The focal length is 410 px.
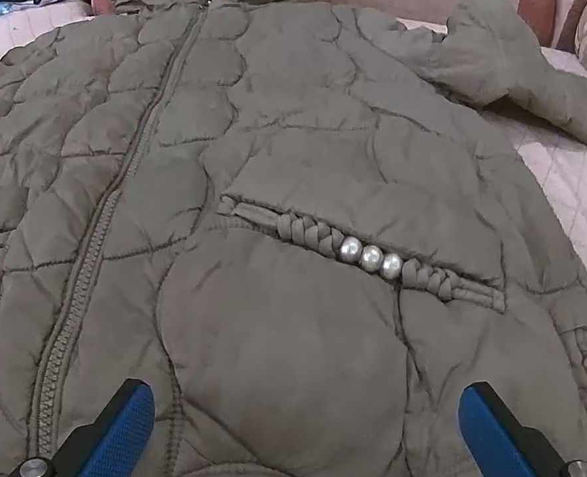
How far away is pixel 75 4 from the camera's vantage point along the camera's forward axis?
549 mm

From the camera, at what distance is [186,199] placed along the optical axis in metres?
0.186

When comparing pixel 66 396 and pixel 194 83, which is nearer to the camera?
pixel 66 396

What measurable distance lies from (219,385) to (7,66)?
43.1cm

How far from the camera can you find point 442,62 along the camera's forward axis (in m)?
0.316

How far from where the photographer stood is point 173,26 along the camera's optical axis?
38.9 centimetres

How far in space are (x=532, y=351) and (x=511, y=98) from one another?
24.1cm

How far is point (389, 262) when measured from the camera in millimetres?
167

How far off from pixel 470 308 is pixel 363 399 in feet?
0.216

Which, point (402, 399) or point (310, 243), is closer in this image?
point (402, 399)

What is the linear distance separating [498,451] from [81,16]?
0.727 m

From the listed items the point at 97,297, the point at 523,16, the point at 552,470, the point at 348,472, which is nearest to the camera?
the point at 552,470

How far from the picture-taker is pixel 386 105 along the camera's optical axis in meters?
0.273

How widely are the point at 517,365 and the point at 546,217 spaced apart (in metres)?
0.104

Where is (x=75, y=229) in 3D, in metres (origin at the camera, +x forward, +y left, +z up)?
(0.183, 0.108, 0.006)

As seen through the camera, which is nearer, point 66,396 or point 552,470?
point 552,470

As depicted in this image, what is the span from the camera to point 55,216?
19.0 centimetres

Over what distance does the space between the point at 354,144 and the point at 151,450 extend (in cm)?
18.4

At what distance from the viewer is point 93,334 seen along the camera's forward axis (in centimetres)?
14.2

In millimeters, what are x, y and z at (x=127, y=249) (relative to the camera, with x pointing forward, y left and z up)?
(169, 73, -4)

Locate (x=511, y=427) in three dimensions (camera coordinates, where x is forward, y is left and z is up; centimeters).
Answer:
(7.9, -5.1, -4.3)

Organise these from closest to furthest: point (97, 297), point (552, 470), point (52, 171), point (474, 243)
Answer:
point (552, 470) < point (97, 297) < point (474, 243) < point (52, 171)

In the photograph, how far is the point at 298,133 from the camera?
23.3 cm
